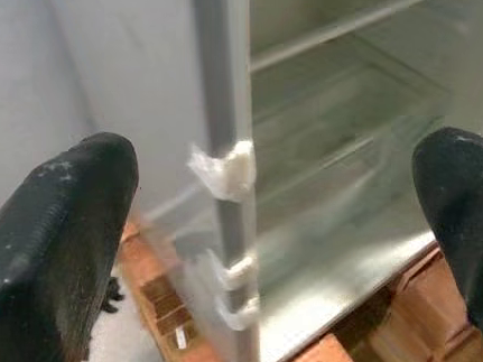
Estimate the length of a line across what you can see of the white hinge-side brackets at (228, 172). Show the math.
True size ≈ 4.1 cm
Edges: (197, 176), (255, 169)
Apparent size = √((255 - 197)² + (176 - 169)²) = 58 px
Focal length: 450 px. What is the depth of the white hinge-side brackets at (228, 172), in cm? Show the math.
Distance = focal length × true size / apparent size = 450 × 4.1 / 58 = 31.8 cm
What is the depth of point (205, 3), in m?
0.218
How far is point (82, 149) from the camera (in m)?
0.086
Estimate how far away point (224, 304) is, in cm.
43.2
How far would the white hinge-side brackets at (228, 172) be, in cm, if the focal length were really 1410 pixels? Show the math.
Distance = focal length × true size / apparent size = 1410 × 4.1 / 58 = 99.7 cm
